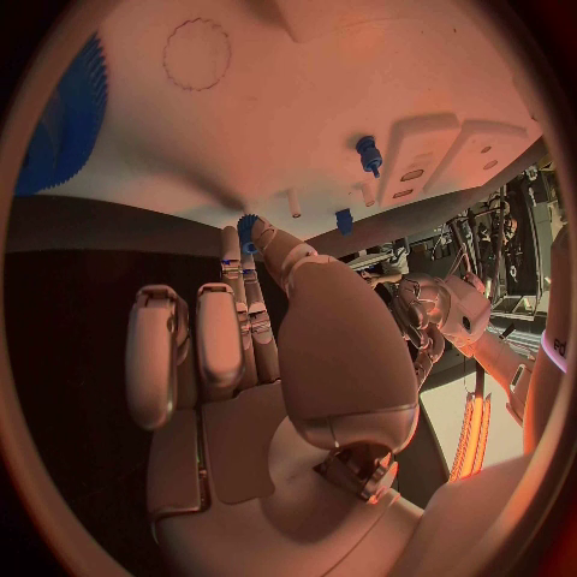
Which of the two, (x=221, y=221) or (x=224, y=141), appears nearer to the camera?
(x=224, y=141)

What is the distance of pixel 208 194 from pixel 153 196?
0.04 m

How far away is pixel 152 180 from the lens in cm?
6.8

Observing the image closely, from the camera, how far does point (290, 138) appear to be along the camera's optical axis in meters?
0.08

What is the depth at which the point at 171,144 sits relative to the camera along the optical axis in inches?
2.18

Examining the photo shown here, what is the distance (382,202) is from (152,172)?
0.22 metres

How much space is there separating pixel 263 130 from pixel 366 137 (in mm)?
64

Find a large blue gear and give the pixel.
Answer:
[66,114]

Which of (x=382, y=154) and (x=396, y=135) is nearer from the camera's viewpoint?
(x=396, y=135)

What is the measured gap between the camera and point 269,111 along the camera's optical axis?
58mm

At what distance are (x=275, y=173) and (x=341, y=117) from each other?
5.3 centimetres

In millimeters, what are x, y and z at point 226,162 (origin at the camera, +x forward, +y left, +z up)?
(81, 34, 59)

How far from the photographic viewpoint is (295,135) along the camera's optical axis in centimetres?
7.5

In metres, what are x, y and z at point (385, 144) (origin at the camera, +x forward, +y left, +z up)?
(0.084, -0.071, 0.081)

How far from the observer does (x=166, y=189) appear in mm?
80

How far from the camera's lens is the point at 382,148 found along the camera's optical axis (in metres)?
0.09

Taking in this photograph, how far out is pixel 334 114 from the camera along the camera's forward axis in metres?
0.06
